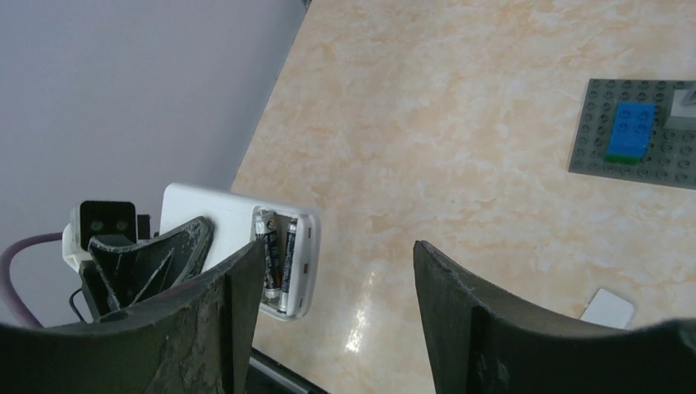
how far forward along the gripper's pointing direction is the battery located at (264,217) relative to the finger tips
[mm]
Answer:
Still 21 millimeters.
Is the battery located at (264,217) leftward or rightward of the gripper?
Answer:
That's left.
